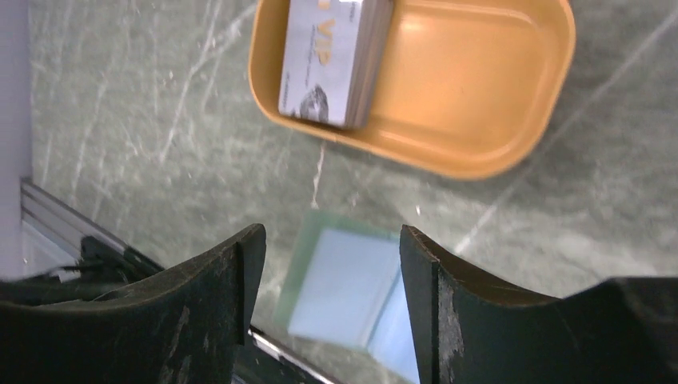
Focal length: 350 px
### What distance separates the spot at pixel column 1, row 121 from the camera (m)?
~0.495 meters

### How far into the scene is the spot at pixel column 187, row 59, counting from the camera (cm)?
~33.1 centimeters

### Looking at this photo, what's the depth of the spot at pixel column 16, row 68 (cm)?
~48.7 centimeters

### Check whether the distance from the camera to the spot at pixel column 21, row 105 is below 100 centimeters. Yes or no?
yes

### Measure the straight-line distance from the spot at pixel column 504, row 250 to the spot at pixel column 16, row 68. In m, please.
~0.661 meters

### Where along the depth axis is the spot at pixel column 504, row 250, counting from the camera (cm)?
~21.6 centimeters

